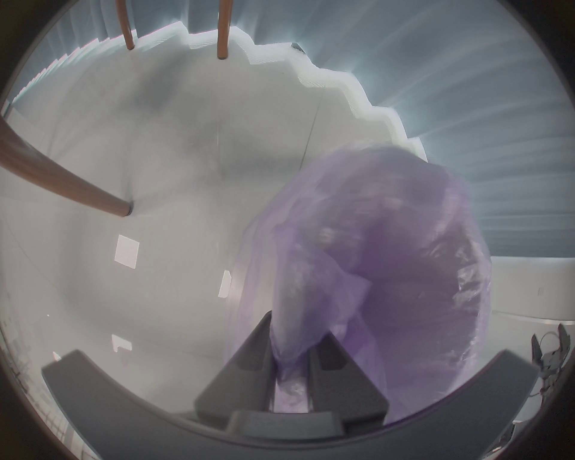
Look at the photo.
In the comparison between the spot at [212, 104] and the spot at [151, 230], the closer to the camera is the spot at [151, 230].
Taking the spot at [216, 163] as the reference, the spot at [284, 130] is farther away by 4.8 cm.
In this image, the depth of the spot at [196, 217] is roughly 24.6 cm.
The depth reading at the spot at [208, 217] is 25.3 cm.
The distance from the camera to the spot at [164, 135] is 22.0 cm.
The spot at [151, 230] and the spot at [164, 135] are 18.5 cm apart.
